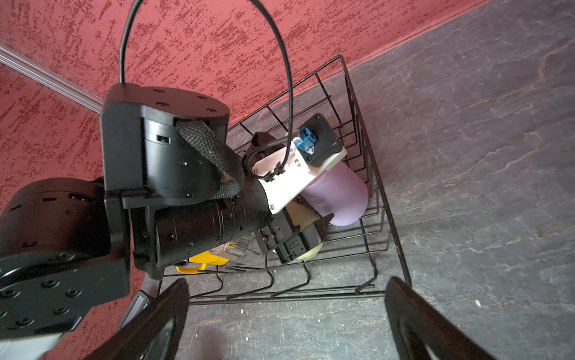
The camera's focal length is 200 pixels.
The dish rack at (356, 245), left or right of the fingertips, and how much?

11.6 cm right

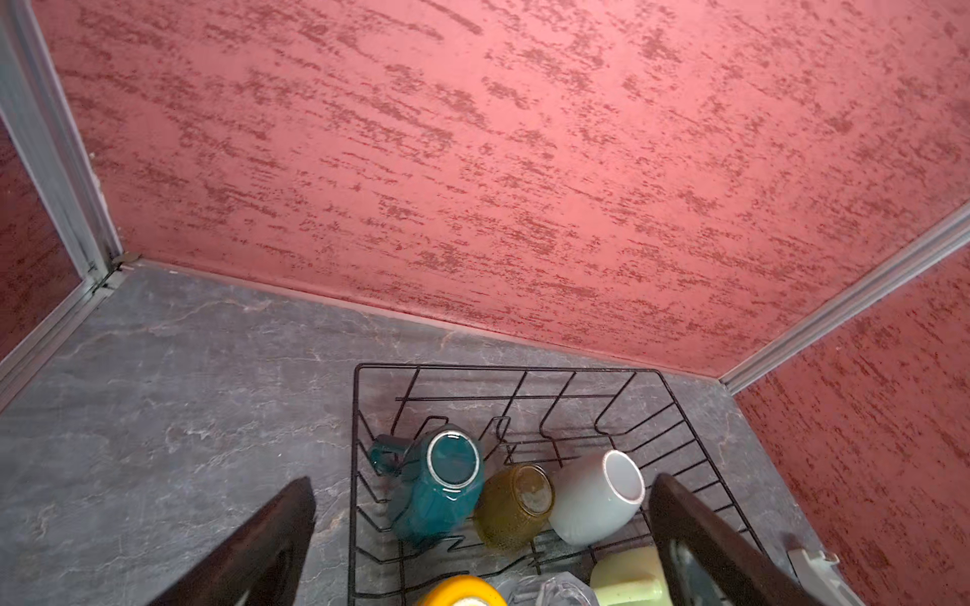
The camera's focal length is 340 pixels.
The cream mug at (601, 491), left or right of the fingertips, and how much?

12.5 cm right

